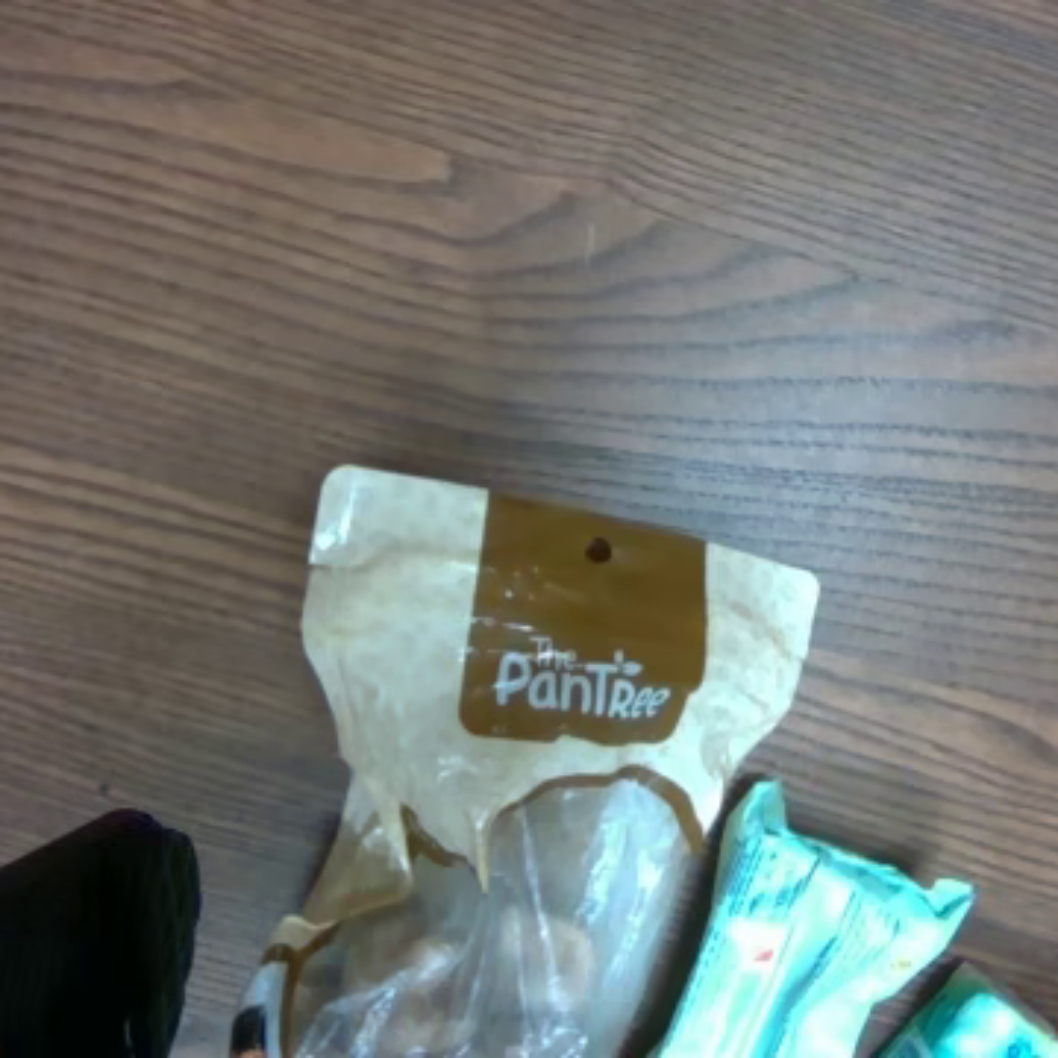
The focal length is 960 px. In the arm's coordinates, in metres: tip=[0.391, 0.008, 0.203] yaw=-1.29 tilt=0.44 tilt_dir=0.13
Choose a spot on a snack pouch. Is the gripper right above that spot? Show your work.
Snack pouch: at (556, 650)
Spot straight below the gripper: (587, 648)
Offset right in the picture ≈ -0.009 m
Offset up in the picture ≈ -0.001 m
Picture right, in the arm's axes = (cos(yaw), sin(yaw)) = (cos(-1.29), sin(-1.29)) = (0.277, -0.961)
Picture up, in the arm's axes = (-sin(yaw), cos(yaw)) = (0.961, 0.277)
Move = offset right * picture right + offset up * picture up = -0.009 * (0.277, -0.961) + (-0.001) * (0.961, 0.277) = (-0.003, 0.008) m
Target = tip + move = (0.391, 0.008) + (-0.003, 0.008) = (0.388, 0.016) m
Length of the move = sqrt((-0.003)^2 + 0.008^2) = 0.009 m
Lined up (within 0.02 m)? 0.009 < 0.02, so yes
